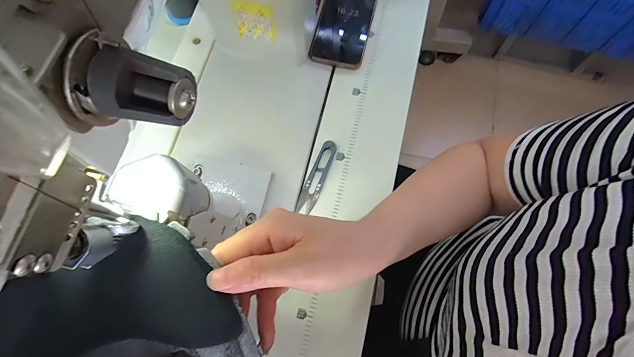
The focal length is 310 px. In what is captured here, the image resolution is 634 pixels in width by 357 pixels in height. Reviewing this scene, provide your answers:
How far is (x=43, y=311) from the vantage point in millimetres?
186

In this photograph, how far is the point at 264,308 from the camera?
9.12 inches

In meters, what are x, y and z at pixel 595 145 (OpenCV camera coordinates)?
(0.201, -0.024, 0.225)

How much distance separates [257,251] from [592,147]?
250 millimetres

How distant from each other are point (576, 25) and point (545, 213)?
3.885 ft

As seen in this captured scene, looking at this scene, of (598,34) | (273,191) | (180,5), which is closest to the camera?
(273,191)

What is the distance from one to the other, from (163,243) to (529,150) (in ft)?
1.007

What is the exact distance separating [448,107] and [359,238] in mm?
1240

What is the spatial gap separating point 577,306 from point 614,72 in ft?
4.987

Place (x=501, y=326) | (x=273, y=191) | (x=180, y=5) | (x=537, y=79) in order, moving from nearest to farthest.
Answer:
(x=501, y=326), (x=273, y=191), (x=180, y=5), (x=537, y=79)

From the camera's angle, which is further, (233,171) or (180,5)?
(180,5)

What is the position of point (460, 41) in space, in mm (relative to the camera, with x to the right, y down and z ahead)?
(540, -518, 1178)

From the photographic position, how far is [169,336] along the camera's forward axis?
201mm

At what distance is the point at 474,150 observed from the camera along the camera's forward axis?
0.342 meters

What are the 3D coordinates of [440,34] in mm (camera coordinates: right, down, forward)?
(464, -543, 1175)

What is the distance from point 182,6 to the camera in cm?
47.9

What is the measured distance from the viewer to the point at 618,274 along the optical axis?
173 mm

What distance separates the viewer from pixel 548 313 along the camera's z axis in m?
0.198

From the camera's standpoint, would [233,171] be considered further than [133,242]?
Yes

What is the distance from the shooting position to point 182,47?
1.535ft

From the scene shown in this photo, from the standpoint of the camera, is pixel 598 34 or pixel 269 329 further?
pixel 598 34

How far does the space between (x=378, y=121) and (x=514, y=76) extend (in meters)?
1.120

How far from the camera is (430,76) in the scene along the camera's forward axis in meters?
1.276
